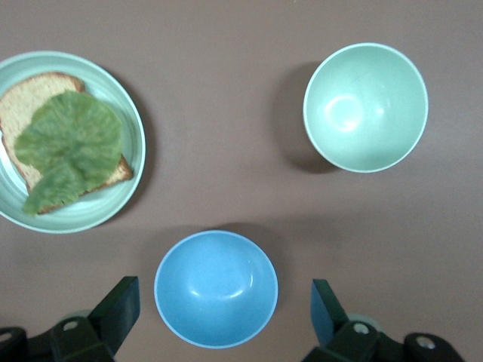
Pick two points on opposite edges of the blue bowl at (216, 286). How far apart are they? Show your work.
Real size ≈ 13.5 cm
Endpoints: (154, 289), (277, 289)
Size in pixels = 277 − 154 = 123 px
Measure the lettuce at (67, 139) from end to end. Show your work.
Real size ≈ 11.5 cm
Endpoints: (61, 93), (77, 199)
Size in pixels = √((77 − 61)² + (199 − 93)²) = 107 px
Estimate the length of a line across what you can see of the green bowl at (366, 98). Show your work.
Real size ≈ 13.6 cm
Endpoints: (366, 43), (366, 172)
Size in pixels = 172 − 43 = 129 px
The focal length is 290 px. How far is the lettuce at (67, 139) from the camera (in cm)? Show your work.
Depth = focal length × real size ÷ size in pixels = 290 × 11.5 ÷ 107 = 31.2 cm
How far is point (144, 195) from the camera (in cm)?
35.9
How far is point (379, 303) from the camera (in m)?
0.387
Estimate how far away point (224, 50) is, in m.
0.347
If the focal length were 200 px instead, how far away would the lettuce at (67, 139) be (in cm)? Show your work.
Depth = focal length × real size ÷ size in pixels = 200 × 11.5 ÷ 107 = 21.5 cm
